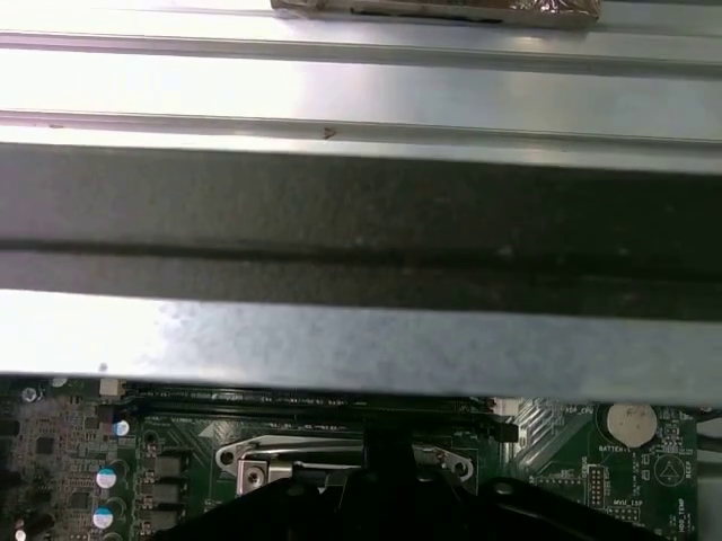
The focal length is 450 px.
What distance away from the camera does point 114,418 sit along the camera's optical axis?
16.8cm

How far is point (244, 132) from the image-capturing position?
218 mm

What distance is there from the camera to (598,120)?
216mm

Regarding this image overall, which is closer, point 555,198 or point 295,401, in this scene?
point 555,198

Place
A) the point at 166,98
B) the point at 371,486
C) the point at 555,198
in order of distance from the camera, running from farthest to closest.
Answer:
1. the point at 166,98
2. the point at 371,486
3. the point at 555,198

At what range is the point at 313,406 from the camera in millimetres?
180

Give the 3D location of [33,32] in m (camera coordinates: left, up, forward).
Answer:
(0.159, 0.119, 0.217)

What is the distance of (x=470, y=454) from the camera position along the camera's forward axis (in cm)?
17.9

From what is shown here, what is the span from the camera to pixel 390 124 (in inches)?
8.56

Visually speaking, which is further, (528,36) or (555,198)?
(528,36)

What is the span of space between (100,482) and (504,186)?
19.5cm

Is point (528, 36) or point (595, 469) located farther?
point (528, 36)

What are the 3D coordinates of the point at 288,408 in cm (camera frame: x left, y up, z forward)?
(2.8, -5.4, 18.0)

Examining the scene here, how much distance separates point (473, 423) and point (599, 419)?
5.2 cm

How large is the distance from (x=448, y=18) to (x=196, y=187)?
22.8 cm

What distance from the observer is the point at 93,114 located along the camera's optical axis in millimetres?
216

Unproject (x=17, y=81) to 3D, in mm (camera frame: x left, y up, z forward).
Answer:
(166, 94, 215)

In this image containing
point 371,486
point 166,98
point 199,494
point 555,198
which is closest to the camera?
point 555,198

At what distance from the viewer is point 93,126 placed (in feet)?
0.71

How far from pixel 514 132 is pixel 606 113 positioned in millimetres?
46

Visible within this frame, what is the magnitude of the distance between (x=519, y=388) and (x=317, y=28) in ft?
0.75

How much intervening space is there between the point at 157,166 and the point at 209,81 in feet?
0.69

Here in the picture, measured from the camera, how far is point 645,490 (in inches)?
7.02
